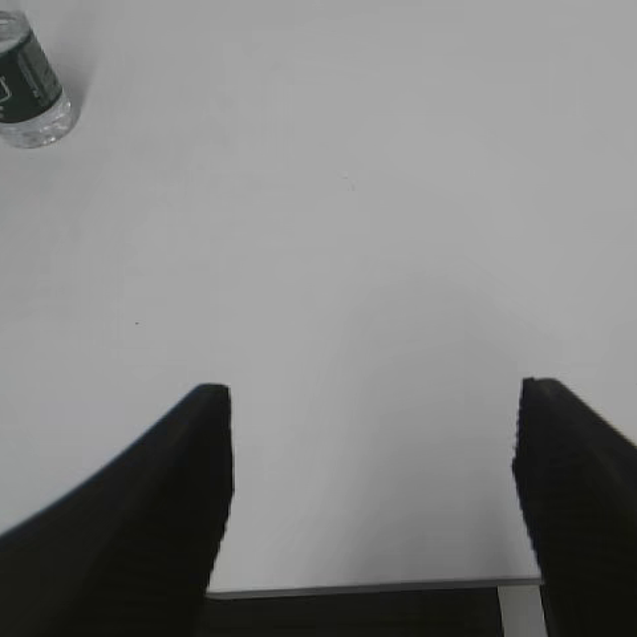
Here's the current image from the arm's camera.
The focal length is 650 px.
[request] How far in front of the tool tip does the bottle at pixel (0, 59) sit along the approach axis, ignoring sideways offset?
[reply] 36.6 cm.
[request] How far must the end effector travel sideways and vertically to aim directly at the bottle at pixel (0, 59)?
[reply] 24.1 cm left and 3.5 cm up to line up with the bottle at pixel (0, 59).
